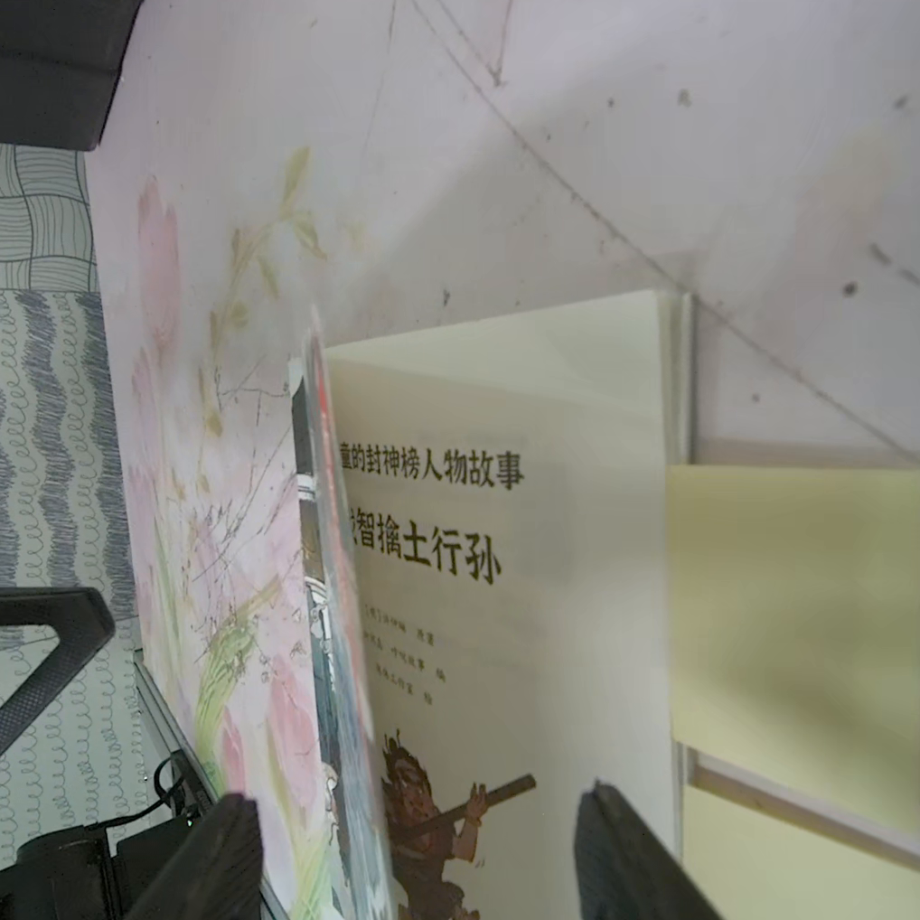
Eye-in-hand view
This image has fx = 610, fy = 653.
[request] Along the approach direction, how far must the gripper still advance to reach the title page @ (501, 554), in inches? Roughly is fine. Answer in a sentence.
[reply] Along the gripper's pointing direction, the title page @ (501, 554) lies ahead of the fingertips by 3 inches.
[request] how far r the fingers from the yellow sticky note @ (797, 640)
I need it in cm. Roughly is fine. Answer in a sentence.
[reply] The distance separating the yellow sticky note @ (797, 640) from the fingertips is 7 centimetres.
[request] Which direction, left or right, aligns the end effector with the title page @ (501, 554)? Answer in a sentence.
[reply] To center on the title page @ (501, 554), the arm must translate right.
